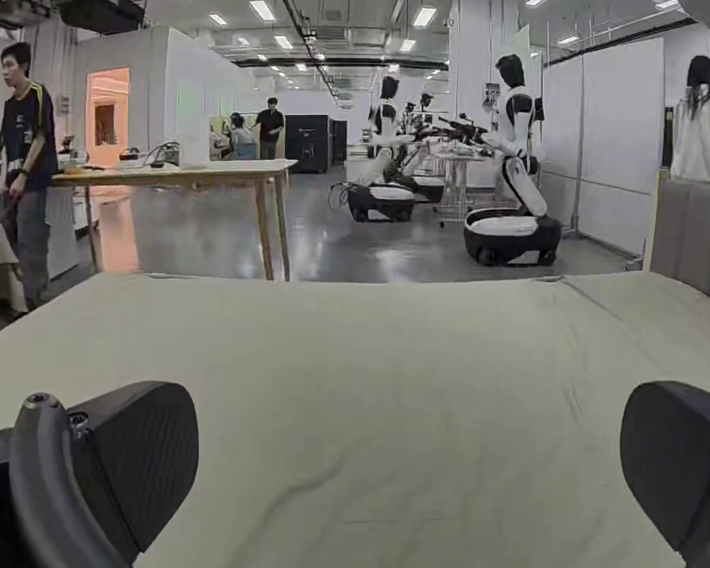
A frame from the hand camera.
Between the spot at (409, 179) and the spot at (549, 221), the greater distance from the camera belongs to the spot at (409, 179).
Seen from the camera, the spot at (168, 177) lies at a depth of 1.75 meters.
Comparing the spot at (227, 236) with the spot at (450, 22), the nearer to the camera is the spot at (227, 236).
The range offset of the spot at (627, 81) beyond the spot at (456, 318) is 1.18 meters.
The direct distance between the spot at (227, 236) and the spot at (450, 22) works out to 4.90 meters.
